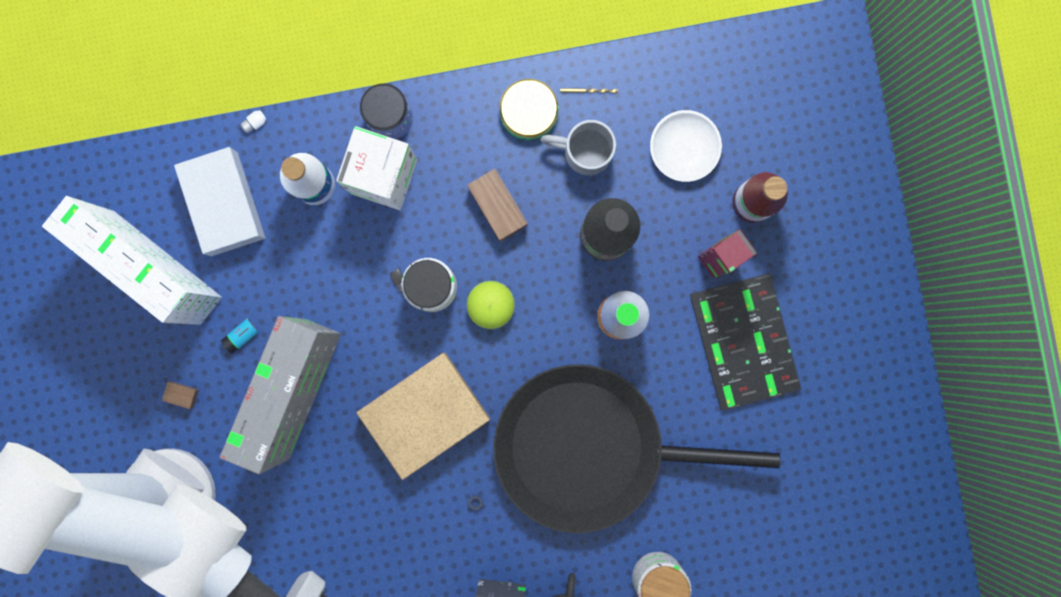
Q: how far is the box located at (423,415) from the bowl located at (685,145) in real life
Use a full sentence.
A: The Euclidean distance from the bowl located at (685,145) to the box located at (423,415) measures 1.8 ft.
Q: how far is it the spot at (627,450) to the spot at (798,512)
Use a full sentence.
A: Taking depth into account, the spot at (627,450) and the spot at (798,512) are 0.9 ft apart.
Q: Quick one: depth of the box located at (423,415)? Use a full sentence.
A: The image puts the box located at (423,415) at a depth of 7.9 ft.
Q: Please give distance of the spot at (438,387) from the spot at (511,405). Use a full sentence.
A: The actual distance between the spot at (438,387) and the spot at (511,405) is close to 0.4 ft.
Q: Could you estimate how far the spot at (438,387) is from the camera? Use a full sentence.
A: The spot at (438,387) sits 7.9 ft from the camera.
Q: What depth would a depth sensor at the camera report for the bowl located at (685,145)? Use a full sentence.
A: In camera coordinates, the bowl located at (685,145) has a depth of 8.2 ft.
